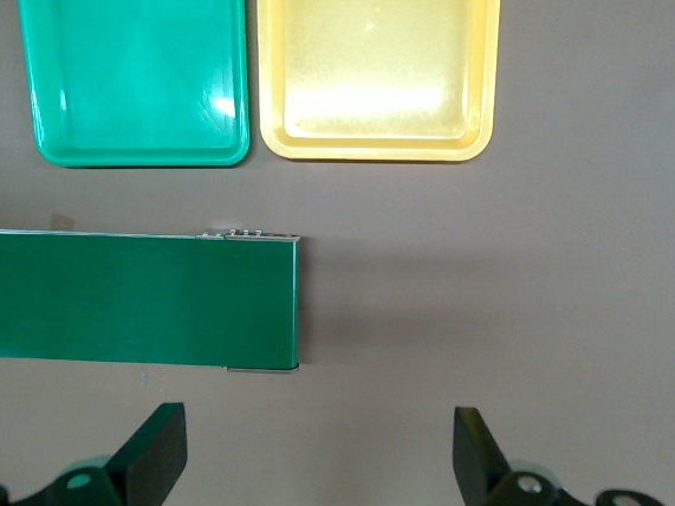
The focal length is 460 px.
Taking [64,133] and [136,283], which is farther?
[64,133]

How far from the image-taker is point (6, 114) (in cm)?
56.5

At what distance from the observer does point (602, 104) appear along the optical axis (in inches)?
20.68

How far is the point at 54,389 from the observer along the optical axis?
24.71 inches

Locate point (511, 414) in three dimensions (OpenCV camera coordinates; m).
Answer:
(0.232, 0.216, 0.601)

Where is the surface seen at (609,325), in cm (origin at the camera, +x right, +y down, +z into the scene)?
(35.0, 9.4, 57.3)

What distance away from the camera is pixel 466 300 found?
577 mm

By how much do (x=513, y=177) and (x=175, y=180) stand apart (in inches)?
16.27

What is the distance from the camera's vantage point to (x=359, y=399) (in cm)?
60.8

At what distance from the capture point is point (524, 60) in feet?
1.71

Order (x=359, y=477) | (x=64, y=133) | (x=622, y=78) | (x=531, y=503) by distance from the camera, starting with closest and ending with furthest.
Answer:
(x=531, y=503) < (x=622, y=78) < (x=64, y=133) < (x=359, y=477)

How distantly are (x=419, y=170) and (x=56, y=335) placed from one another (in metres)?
0.47

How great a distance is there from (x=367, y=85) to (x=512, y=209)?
23.1 centimetres

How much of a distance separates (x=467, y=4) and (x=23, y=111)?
1.785 feet

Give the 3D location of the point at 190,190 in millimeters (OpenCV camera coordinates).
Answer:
(-180, -77, 570)

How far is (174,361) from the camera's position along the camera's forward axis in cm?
53.5

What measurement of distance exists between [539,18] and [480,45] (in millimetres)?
80

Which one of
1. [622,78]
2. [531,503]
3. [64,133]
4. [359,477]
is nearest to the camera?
[531,503]

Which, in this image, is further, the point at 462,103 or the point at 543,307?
the point at 543,307

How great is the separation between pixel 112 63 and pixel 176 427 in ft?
1.76

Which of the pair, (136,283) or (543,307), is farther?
(543,307)

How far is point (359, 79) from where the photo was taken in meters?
0.54

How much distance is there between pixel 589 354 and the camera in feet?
1.91
